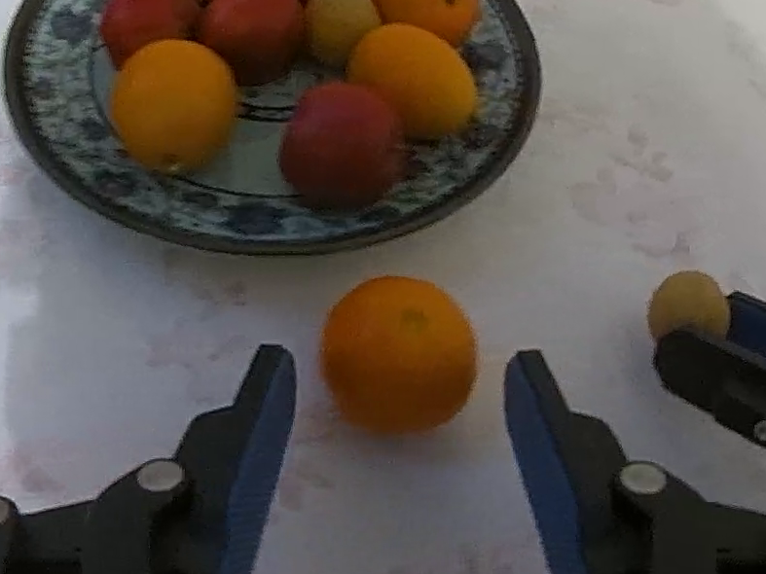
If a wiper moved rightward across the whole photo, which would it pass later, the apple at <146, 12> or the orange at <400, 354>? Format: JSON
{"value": "the orange"}
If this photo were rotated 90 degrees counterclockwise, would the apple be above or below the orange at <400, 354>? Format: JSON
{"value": "below"}
